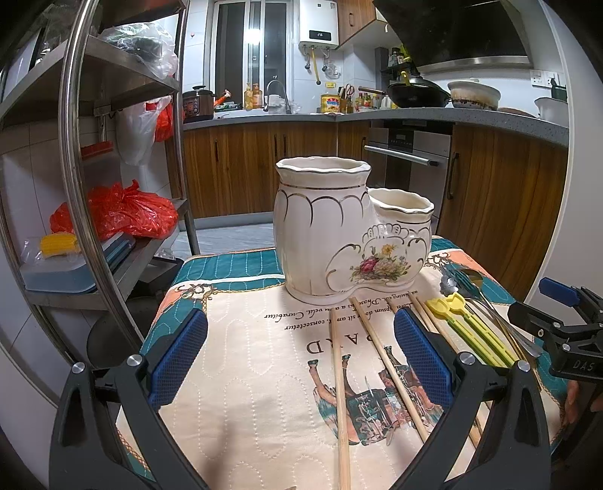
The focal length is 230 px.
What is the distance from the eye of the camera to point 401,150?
32.34 inches

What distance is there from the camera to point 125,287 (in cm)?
33.1

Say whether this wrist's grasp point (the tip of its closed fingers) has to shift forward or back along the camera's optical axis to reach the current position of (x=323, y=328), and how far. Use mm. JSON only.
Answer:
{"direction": "forward", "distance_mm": 67}

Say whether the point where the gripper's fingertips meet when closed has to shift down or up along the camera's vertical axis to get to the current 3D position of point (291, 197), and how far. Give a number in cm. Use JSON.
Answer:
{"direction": "up", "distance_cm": 7.5}

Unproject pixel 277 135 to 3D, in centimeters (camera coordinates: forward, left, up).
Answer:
(141.9, 14.3, 74.5)

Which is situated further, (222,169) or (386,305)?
(222,169)

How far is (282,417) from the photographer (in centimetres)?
12.3

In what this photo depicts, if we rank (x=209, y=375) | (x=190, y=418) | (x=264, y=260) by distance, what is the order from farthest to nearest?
1. (x=264, y=260)
2. (x=209, y=375)
3. (x=190, y=418)

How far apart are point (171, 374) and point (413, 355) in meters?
0.100

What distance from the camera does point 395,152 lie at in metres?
0.801

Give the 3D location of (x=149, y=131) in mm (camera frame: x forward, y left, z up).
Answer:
(704, 599, 467)

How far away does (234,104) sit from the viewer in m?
1.747

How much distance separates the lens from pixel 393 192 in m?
0.259

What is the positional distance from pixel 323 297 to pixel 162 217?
0.482m

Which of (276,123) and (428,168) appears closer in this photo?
(428,168)

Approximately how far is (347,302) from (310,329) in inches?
2.09

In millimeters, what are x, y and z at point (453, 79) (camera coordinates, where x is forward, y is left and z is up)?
(880, -937, 1016)

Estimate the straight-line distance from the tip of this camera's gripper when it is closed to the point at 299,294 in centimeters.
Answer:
9.8

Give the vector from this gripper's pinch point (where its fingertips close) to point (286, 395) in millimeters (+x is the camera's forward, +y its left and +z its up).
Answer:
(8, 8, -69)

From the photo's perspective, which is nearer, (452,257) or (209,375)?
(209,375)

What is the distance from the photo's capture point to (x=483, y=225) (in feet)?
1.585

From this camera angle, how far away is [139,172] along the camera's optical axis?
0.950m

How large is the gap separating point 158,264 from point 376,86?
2.061 meters

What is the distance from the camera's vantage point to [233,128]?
1337 millimetres

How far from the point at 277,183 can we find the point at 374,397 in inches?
61.45

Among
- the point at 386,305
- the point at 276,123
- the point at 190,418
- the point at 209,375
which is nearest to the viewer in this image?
the point at 190,418

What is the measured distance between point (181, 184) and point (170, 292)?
2.040 ft
